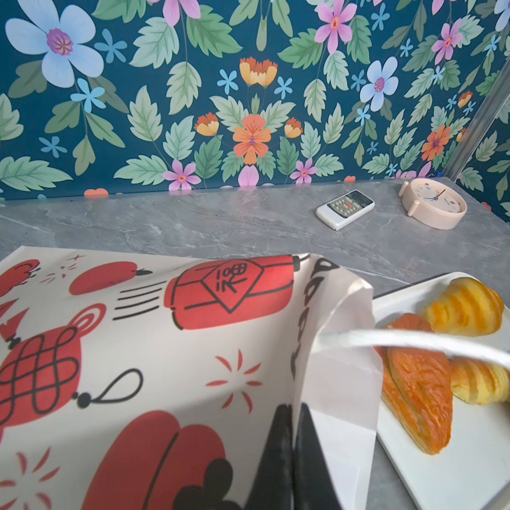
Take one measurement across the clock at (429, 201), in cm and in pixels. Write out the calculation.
True size ~ 13.3 cm
Edges: (401, 186), (461, 218)
Apparent size = sqrt((461 - 401)**2 + (218 - 186)**2) = 68 px
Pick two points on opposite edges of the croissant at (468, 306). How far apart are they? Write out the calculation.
True size ~ 8.7 cm
Edges: (433, 302), (503, 310)
Apparent size = sqrt((503 - 433)**2 + (310 - 302)**2) = 70 px
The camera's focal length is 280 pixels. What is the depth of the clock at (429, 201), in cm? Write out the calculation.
Depth = focal length * true size / apparent size = 280 * 13.3 / 68 = 54.8 cm
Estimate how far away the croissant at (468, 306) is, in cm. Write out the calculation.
Depth = focal length * true size / apparent size = 280 * 8.7 / 70 = 34.8 cm
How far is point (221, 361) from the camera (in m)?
0.125
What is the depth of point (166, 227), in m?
0.414
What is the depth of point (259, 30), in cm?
41.4
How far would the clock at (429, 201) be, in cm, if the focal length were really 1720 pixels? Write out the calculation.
Depth = focal length * true size / apparent size = 1720 * 13.3 / 68 = 336.4 cm
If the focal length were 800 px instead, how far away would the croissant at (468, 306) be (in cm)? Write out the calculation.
Depth = focal length * true size / apparent size = 800 * 8.7 / 70 = 99.4 cm
